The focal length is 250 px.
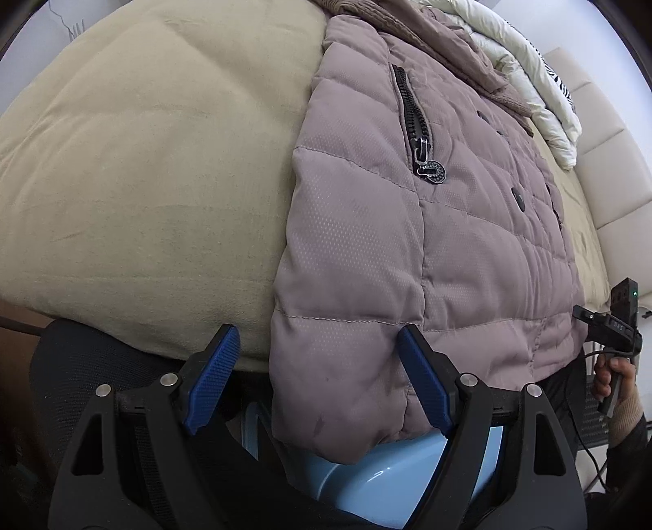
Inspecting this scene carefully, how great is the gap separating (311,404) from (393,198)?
11.3cm

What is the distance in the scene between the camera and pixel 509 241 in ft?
0.536

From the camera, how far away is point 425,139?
15.2cm

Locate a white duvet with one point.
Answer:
[525,77]

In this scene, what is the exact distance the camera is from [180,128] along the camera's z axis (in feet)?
0.377

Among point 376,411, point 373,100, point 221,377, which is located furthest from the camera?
point 373,100

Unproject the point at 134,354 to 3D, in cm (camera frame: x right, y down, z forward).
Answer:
(-9.8, 4.7, 10.2)

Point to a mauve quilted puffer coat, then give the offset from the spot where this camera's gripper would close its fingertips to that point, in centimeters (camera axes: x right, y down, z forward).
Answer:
(428, 227), offset (6.5, -5.8, 0.7)

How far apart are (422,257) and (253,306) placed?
0.093 m

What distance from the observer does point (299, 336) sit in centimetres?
10.5

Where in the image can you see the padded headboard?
(603,155)

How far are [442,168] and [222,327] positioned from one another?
0.169 m

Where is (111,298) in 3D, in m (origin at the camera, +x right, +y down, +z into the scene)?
(-0.105, 0.016, 0.095)

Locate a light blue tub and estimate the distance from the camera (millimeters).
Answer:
[387, 476], 144 millimeters

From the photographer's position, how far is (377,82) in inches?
6.21

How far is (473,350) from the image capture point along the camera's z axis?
141mm

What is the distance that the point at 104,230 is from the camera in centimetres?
9.3

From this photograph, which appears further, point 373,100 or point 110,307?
point 373,100

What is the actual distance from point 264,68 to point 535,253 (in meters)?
0.291

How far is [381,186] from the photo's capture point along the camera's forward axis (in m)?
0.130

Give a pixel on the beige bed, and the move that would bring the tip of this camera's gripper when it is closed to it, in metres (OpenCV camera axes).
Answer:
(142, 163), offset (-0.096, -0.091, -0.027)
